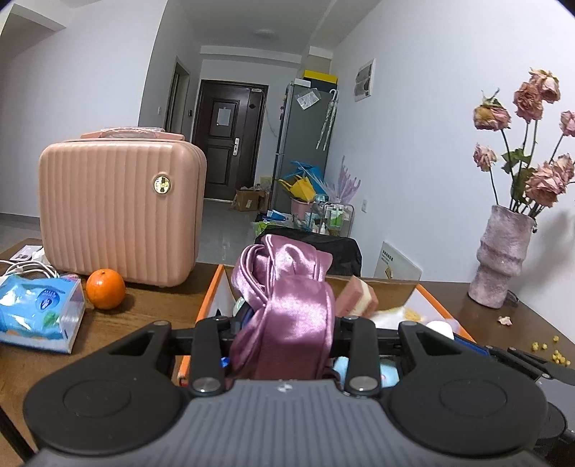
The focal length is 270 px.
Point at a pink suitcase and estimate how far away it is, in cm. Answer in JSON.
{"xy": [122, 195], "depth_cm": 33.6}
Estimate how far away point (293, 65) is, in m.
3.779
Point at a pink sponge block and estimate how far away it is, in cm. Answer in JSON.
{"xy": [356, 300], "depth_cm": 27.7}
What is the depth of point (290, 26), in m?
2.632
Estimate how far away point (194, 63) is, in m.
3.337
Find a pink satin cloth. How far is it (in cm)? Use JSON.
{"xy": [286, 339], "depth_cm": 10.1}
